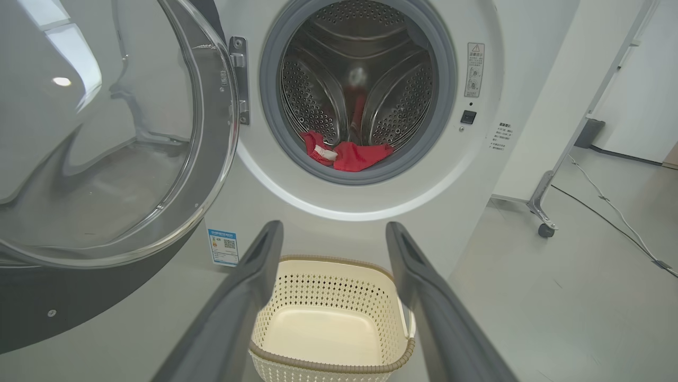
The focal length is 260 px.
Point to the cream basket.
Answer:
(328, 366)

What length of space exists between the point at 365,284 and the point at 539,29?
1.760 ft

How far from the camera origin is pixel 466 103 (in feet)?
1.418

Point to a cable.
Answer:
(604, 218)

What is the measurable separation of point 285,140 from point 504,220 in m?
1.175

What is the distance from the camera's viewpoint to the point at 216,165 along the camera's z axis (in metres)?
0.334

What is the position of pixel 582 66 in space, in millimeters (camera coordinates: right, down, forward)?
(849, -491, 852)

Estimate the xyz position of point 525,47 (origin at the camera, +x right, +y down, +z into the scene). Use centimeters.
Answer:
(27.8, -23.7, 37.1)

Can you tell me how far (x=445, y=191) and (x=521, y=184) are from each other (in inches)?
33.73

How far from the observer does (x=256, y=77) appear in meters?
0.445

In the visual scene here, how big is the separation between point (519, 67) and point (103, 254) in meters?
0.569

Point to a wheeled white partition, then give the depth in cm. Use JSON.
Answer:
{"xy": [545, 159], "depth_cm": 104.8}

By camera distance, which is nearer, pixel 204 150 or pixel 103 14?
pixel 103 14

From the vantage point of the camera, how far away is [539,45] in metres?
0.366

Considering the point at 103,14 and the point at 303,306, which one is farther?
the point at 303,306

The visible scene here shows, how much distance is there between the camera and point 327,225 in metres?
0.588

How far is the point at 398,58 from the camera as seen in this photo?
2.199 feet

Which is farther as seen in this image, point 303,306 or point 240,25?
point 303,306

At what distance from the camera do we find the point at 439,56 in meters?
0.407

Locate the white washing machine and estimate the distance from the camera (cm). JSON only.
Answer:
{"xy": [476, 175], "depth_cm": 48.2}

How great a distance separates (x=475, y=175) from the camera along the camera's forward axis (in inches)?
19.04
